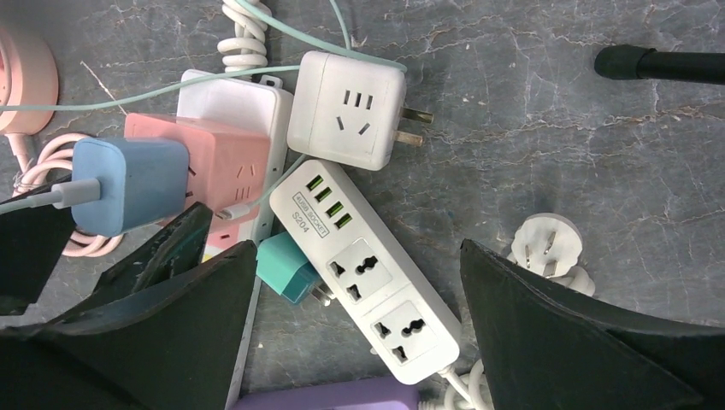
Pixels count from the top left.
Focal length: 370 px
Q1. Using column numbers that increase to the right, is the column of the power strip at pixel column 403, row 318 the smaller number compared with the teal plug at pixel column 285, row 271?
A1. no

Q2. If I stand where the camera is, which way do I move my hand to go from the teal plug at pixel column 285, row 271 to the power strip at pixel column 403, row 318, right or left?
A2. right

